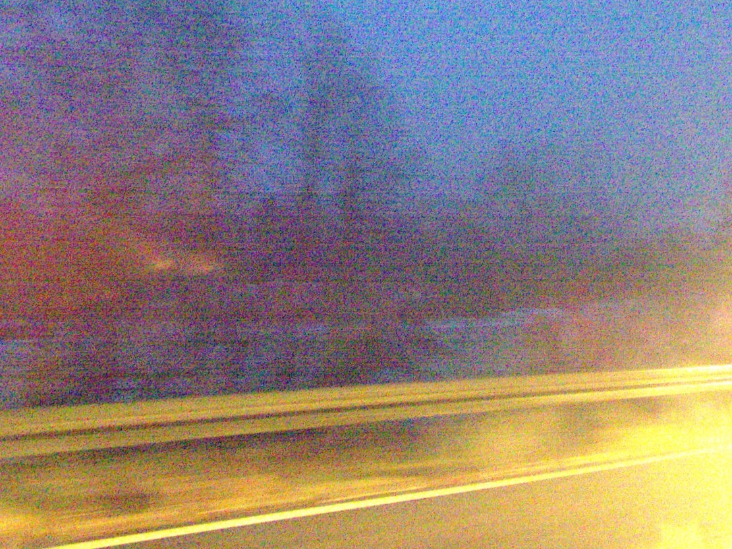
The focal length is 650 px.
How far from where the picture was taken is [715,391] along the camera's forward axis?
8849 mm

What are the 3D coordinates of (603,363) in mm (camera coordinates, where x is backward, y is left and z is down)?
(-6473, -2480, 890)

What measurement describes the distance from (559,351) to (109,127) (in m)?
21.2

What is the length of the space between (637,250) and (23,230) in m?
39.1

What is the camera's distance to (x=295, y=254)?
30927mm

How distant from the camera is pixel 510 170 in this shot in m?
32.1

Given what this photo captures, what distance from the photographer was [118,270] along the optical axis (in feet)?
91.3

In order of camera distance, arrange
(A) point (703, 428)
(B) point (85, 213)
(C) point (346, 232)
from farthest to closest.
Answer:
(C) point (346, 232)
(B) point (85, 213)
(A) point (703, 428)

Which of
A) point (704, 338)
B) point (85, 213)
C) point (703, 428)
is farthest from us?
point (85, 213)

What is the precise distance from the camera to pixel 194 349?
22.5 m

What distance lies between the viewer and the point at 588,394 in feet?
20.9

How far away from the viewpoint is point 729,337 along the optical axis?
12653 millimetres

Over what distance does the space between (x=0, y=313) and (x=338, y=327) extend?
15.5 m

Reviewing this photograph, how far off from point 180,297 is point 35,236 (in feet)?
15.7

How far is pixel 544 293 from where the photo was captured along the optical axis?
30846mm

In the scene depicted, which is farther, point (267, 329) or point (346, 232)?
point (346, 232)

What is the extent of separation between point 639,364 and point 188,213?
18.0 meters

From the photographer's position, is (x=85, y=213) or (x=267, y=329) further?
(x=267, y=329)

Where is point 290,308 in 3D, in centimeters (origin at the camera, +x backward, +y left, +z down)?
(-3104, 340, 153)

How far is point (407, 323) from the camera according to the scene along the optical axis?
42.8 meters

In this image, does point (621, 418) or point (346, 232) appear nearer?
point (621, 418)

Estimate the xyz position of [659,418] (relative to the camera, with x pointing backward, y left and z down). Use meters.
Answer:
(-7.29, -3.51, 1.65)

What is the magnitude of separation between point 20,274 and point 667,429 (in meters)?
19.0
